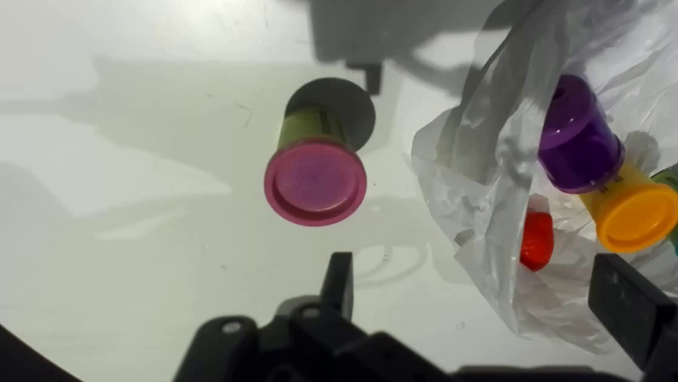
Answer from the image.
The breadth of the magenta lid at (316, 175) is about two inches.
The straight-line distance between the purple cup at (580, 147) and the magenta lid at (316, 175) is six inches.
